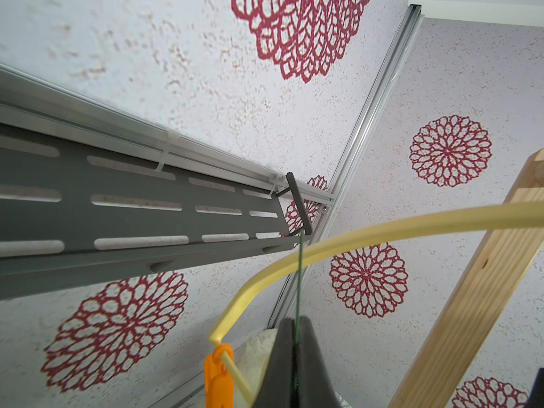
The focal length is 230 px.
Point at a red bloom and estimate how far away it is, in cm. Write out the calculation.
Location: (450, 149)
Edges: (440, 117), (460, 183)
Apparent span = √((460 − 440)² + (183 − 117)²) = 69 px
True span ≈ 16.4 cm
Distance from the camera = focal length × true span / apparent span = 230 × 16.4 / 69 = 54.7 cm
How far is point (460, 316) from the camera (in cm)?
28.2
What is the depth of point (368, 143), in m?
0.669
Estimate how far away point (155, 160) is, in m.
0.225
